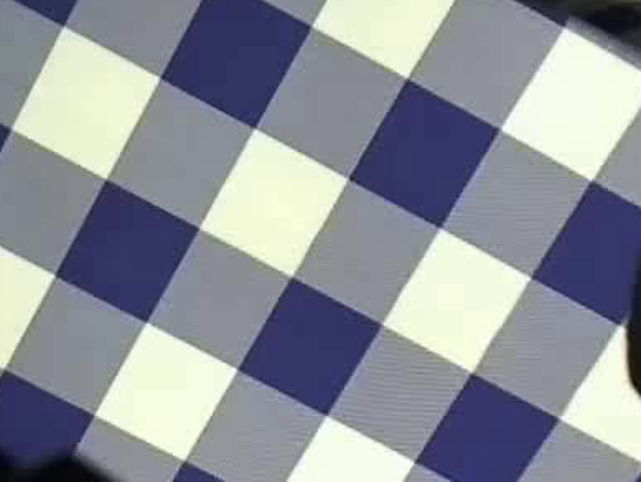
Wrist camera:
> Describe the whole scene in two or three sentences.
A surface with a checked pattern of navy, grey and pale cream squares fills nearly the entire view. The pattern runs at a slant across the picture. Dark, blurry shapes show at some of the edges, and nothing is clearly resting on the surface.
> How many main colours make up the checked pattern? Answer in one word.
Three
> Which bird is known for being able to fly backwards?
The hummingbird is known for being able to fly backwards.
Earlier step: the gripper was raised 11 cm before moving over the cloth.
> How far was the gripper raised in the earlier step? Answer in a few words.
11 cm
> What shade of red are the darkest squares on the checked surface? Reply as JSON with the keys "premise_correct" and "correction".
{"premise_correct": false, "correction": "The darkest squares are navy blue, not red."}
> What's the distance between the spot at x=150, y=236 and the point at x=597, y=372 (inches)? Format: JSON
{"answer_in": 7.2}
> How far back from the lens is the point at x=597, y=372 (inches)? Format: JSON
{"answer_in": 20.1}
> whats closer to the camera the point at x=63, y=474 or the spot at x=150, y=236
Format: JSON
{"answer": "point at x=63, y=474"}
